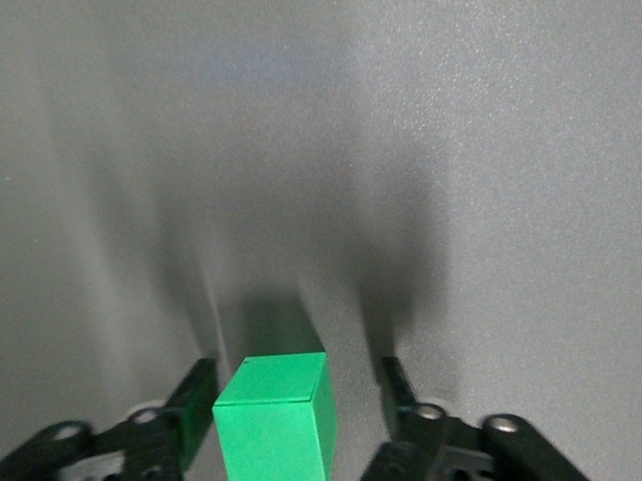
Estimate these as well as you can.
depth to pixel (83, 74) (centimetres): 14.4
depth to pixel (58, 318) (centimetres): 16.7
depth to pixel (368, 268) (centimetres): 14.8
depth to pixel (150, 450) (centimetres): 9.0
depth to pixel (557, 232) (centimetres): 13.7
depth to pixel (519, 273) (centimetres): 14.1
